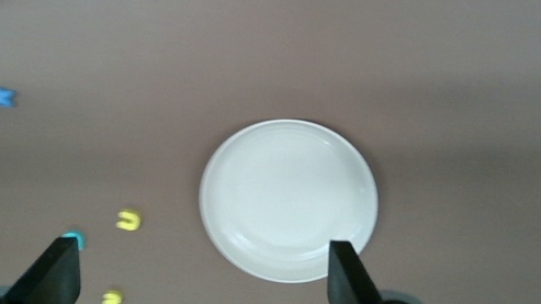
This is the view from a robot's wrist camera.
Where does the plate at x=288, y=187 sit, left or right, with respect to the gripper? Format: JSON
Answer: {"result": "right"}
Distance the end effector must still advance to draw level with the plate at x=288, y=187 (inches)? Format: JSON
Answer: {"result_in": 12.9}
